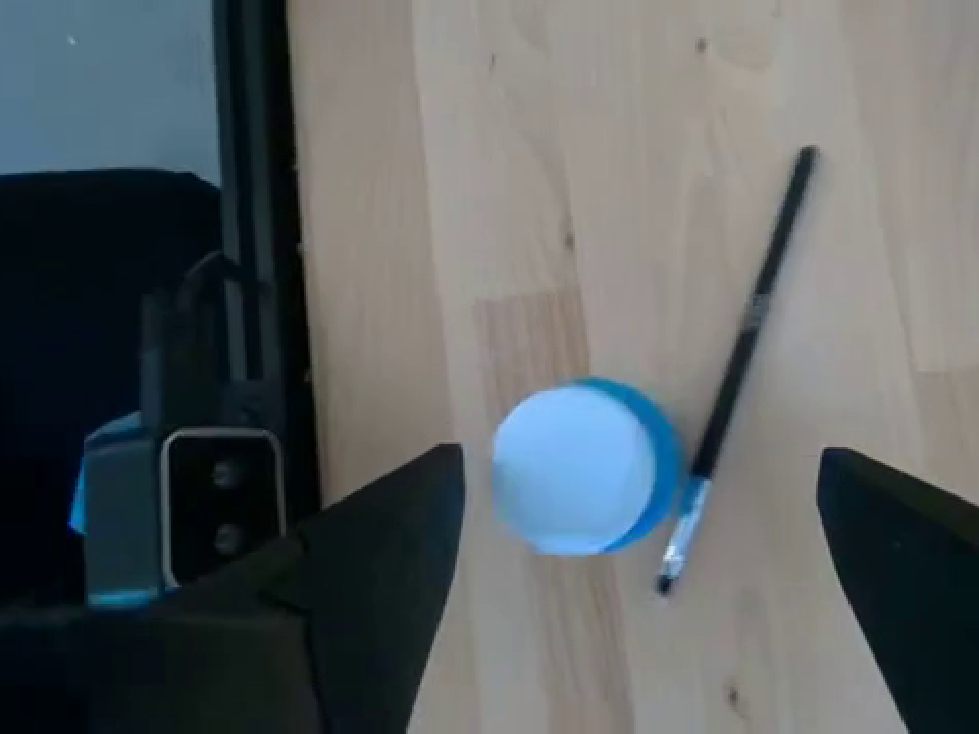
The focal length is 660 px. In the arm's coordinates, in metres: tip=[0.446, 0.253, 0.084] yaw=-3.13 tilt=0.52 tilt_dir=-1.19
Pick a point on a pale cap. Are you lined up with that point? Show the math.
Pale cap: at (588, 467)
Going straight down, the gripper lands at: (650, 475)
Error right in the picture ≈ -0.010 m
Error up in the picture ≈ 0.002 m
Picture right, in the arm's axes = (cos(yaw), sin(yaw)) = (cos(-3.13), sin(-3.13)) = (-1.000, -0.012)
Picture up, in the arm's axes = (-sin(yaw), cos(yaw)) = (0.012, -1.000)
Move = error right * picture right + error up * picture up = -0.010 * (-1.000, -0.012) + 0.002 * (0.012, -1.000) = (0.010, -0.002) m
New position = tip + move = (0.446, 0.253) + (0.010, -0.002) = (0.456, 0.251) m
Distance to move = sqrt(0.010^2 + (-0.002)^2) = 0.010 m
Lined up (within 0.02 m)? 0.010 < 0.02, so yes
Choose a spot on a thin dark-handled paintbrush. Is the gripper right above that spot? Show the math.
Thin dark-handled paintbrush: at (739, 368)
Going straight down, the gripper lands at: (650, 475)
Error right in the picture ≈ 0.017 m
Error up in the picture ≈ 0.029 m
Picture right, in the arm's axes = (cos(yaw), sin(yaw)) = (cos(-3.13), sin(-3.13)) = (-1.000, -0.012)
Picture up, in the arm's axes = (-sin(yaw), cos(yaw)) = (0.012, -1.000)
Move = error right * picture right + error up * picture up = 0.017 * (-1.000, -0.012) + 0.029 * (0.012, -1.000) = (-0.017, -0.029) m
New position = tip + move = (0.446, 0.253) + (-0.017, -0.029) = (0.429, 0.224) m
Distance to move = sqrt((-0.017)^2 + (-0.029)^2) = 0.034 m
Lined up (within 0.02 m)? 0.034 >= 0.02, so no
